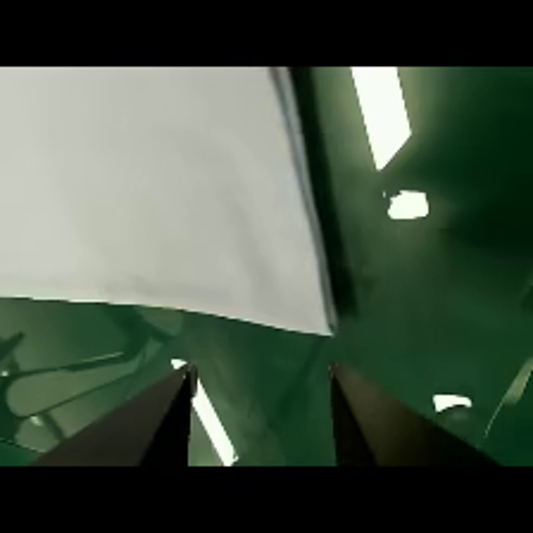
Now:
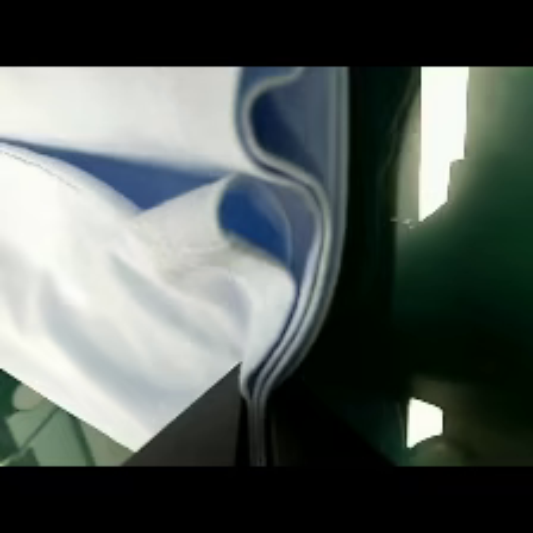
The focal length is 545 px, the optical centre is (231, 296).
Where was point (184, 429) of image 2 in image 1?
on the gripper
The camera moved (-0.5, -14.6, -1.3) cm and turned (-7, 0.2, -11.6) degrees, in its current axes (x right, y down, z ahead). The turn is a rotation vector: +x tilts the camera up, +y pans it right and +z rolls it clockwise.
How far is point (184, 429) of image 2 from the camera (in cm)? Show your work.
Match in image 1: it moves with the camera, so can't triangulate
Depth ≈ 12.0 cm
